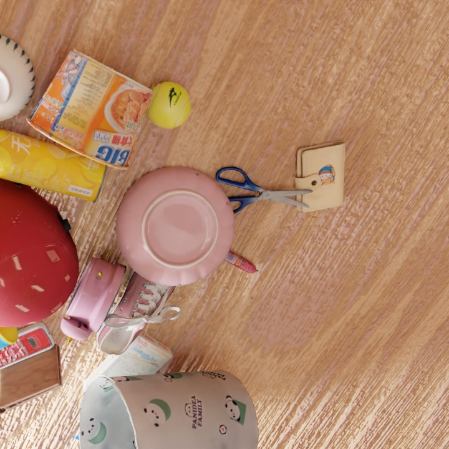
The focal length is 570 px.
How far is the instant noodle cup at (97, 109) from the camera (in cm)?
76.5
